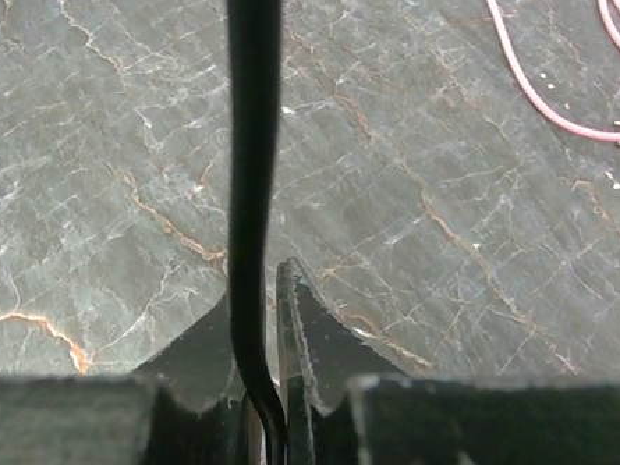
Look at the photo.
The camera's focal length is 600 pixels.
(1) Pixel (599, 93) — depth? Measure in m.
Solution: 0.30
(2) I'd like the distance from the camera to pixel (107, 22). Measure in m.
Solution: 0.30
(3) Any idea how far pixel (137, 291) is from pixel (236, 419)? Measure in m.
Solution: 0.18
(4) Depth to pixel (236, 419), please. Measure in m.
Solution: 0.06
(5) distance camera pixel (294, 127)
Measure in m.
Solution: 0.28
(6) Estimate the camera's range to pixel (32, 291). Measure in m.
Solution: 0.23
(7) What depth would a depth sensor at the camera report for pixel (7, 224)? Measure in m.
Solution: 0.24
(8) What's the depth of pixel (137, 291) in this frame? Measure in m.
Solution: 0.23
